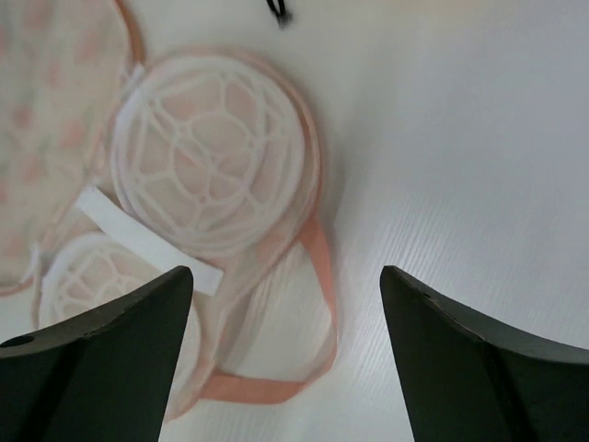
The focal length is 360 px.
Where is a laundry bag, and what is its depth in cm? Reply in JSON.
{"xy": [197, 175], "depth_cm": 29.6}
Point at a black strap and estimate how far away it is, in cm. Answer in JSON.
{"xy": [282, 16], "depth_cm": 27.7}
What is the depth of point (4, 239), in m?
0.327
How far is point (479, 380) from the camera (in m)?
0.072
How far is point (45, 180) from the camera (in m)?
0.315
